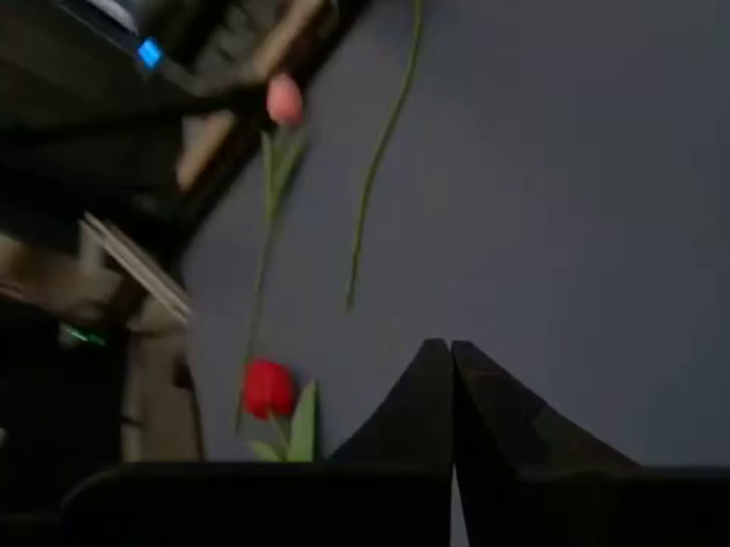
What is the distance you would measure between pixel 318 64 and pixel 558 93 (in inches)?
11.95

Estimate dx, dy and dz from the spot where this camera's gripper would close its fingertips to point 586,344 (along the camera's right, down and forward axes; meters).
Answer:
(0.084, 0.014, 0.115)

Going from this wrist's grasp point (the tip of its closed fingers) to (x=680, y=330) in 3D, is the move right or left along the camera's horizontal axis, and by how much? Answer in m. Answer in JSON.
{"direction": "right", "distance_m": 0.113}

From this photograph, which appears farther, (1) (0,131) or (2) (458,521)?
(1) (0,131)

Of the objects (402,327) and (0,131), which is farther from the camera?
(0,131)

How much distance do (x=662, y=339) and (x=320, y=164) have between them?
0.33m

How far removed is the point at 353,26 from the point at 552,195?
0.33 metres

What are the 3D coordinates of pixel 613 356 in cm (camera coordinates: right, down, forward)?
(11.1, 3.7, 21.2)

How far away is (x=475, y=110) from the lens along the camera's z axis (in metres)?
0.33

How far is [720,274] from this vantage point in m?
0.19

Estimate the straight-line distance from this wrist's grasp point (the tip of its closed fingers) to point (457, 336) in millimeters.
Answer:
174

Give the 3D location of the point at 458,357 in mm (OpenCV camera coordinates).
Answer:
(18, 16, 94)

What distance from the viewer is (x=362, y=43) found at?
0.47 meters

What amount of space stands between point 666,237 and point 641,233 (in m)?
0.01

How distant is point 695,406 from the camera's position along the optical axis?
0.600 feet

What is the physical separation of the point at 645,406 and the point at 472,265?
0.400ft

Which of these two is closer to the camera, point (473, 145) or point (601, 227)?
point (601, 227)

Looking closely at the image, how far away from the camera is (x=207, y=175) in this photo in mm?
600

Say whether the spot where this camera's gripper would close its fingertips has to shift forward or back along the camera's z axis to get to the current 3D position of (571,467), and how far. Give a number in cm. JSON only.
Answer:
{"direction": "back", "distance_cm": 5.3}

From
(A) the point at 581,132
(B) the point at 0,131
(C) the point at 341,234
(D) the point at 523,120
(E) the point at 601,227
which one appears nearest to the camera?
(E) the point at 601,227

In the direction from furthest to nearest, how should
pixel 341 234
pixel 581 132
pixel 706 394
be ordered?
1. pixel 341 234
2. pixel 581 132
3. pixel 706 394

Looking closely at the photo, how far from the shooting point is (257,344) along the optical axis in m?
0.42

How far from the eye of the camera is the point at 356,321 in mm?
343

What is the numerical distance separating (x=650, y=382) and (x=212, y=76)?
0.73 m

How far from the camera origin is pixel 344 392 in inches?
12.91

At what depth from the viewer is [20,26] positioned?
1.33 metres

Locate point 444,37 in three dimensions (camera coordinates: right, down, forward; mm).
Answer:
(63, -185, 382)
